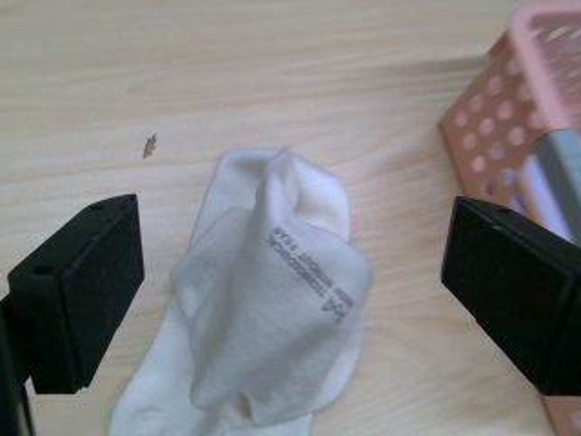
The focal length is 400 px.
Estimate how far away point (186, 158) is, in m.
0.227
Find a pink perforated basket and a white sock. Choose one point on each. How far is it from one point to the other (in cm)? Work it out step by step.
Pink perforated basket: at (571, 53), depth: about 21.8 cm
White sock: at (251, 358), depth: about 13.7 cm
Difference across the image: about 22.4 cm
Depth difference = 21.8 - 13.7 = 8.1 cm
Total distance = sqrt(difference across the image^2 + depth difference^2) = sqrt(22.4^2 + 8.1^2) = 23.8 cm
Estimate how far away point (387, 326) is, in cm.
21.1
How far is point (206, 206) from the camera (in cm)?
21.8
